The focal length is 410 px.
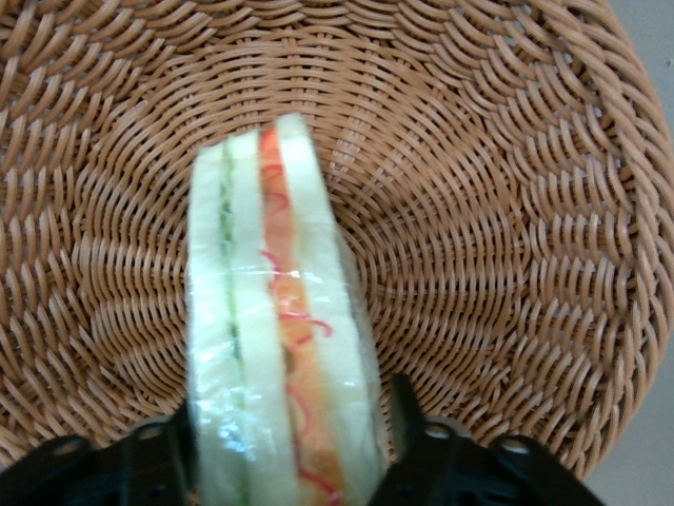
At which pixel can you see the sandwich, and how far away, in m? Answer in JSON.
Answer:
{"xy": [279, 347], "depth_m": 0.126}

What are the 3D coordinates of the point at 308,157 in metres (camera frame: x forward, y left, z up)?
(0.146, 0.011, 0.036)

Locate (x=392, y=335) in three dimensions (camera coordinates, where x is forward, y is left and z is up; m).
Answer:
(0.204, -0.026, -0.038)

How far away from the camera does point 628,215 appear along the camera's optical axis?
150 millimetres

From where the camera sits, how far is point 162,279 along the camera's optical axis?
0.201m

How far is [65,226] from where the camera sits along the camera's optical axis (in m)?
0.189

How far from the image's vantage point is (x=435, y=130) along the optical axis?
17.8 cm

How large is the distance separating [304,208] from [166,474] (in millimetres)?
86

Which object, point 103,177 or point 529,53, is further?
point 103,177

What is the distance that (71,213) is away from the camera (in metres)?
0.190

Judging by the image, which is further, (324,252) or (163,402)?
(163,402)

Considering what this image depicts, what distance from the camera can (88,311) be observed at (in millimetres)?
203

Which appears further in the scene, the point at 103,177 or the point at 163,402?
the point at 163,402

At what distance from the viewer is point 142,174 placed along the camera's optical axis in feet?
0.605

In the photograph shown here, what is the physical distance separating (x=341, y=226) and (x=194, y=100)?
85 millimetres

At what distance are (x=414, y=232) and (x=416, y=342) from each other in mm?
55

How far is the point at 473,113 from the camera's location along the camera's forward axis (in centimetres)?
17.8

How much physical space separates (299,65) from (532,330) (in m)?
0.161
